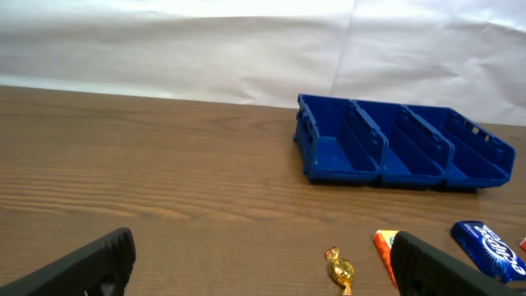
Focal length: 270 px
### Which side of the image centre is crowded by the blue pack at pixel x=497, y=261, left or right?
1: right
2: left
1: right

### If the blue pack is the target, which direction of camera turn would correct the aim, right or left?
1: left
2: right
2: right

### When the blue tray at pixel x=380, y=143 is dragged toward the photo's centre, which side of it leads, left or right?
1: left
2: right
1: left

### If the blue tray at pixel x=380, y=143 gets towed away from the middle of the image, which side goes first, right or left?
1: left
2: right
2: right

